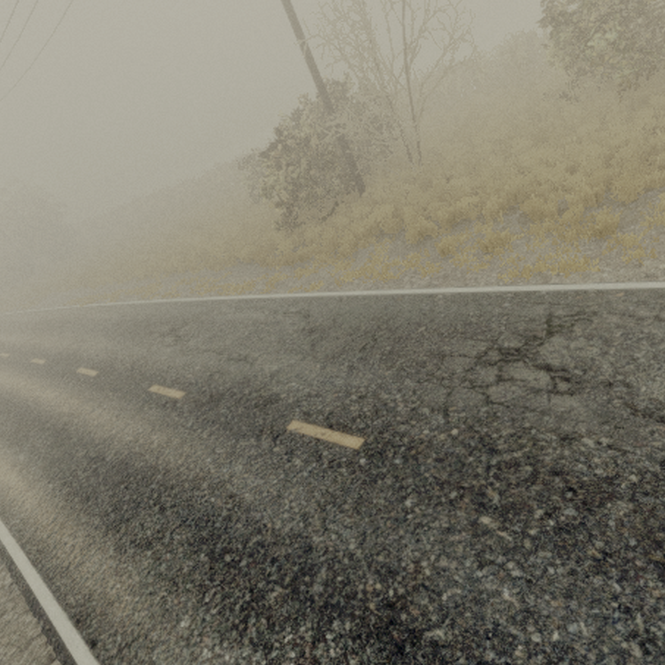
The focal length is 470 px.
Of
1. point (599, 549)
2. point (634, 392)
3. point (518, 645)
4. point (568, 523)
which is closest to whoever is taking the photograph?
point (518, 645)

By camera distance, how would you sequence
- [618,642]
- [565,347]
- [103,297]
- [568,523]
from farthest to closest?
[103,297]
[565,347]
[568,523]
[618,642]

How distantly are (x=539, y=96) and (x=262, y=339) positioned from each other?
1375 cm

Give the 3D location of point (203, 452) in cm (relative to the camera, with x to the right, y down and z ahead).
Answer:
(-205, 195, 766)

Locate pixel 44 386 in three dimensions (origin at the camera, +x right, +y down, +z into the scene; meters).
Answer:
(-8.50, 1.65, 14.62)

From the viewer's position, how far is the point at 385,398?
6579 mm

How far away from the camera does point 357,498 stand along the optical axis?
5347 mm

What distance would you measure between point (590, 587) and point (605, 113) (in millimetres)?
13337

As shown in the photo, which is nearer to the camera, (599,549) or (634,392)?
(599,549)

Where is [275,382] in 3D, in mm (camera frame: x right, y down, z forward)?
(-991, 899, 8408)

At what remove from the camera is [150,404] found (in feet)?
33.1

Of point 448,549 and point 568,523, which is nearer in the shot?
point 568,523

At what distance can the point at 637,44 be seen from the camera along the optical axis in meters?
10.4

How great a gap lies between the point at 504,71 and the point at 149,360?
20.4 m

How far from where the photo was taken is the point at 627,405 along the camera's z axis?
4615 mm

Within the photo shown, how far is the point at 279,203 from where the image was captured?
52.0 ft

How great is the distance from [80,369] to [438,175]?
39.8 ft

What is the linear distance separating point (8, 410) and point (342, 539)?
13509 millimetres

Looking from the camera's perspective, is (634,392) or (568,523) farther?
(634,392)

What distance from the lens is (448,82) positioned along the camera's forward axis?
21.5 meters

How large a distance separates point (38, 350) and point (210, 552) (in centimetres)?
1637

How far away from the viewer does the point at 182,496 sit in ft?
22.9

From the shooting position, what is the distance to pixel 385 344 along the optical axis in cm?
779
